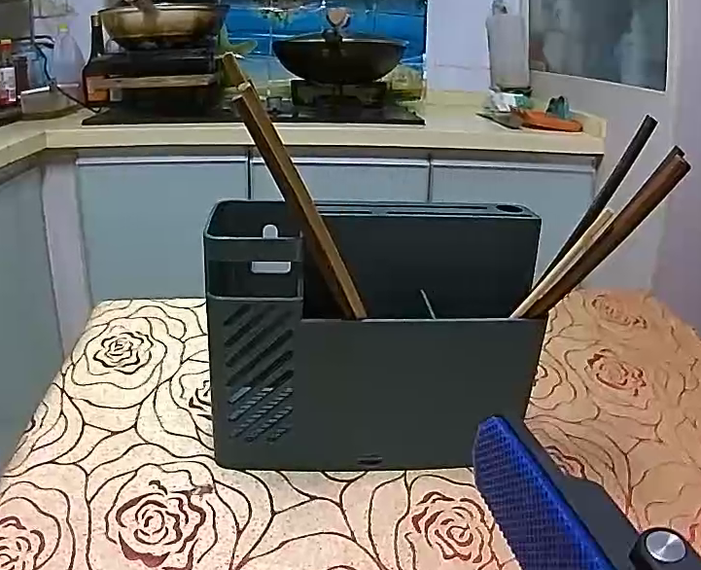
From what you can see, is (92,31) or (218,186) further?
(92,31)

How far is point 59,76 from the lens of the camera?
4.757ft

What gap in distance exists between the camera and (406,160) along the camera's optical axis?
1.193 metres

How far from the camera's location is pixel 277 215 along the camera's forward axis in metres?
0.394

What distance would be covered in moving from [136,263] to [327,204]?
953mm

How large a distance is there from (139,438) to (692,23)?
1.049 metres

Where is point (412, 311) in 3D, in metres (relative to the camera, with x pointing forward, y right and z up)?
(0.398, 0.042, -0.018)

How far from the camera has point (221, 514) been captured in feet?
1.128

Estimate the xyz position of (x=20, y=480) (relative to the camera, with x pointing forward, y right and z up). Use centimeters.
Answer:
(34.1, -21.4, -13.6)

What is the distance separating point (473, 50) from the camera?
1.649 m

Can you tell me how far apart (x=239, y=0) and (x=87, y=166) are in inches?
28.61

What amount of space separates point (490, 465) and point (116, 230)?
1.218m

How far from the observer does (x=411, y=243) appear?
1.241 ft

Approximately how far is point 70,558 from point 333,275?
22.2 centimetres

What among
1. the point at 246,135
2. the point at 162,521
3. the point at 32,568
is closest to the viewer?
the point at 32,568

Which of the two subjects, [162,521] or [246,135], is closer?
[162,521]

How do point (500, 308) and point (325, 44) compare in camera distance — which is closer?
point (500, 308)

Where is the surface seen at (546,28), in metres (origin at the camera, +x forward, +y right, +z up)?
(1.478, 0.565, 0.679)

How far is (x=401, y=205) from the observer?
1.292 ft

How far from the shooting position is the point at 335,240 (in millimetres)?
372

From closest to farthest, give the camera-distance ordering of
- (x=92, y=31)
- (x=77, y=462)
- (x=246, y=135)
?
(x=77, y=462) → (x=246, y=135) → (x=92, y=31)

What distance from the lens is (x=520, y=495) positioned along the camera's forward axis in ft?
0.320

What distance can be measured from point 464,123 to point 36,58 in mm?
1148
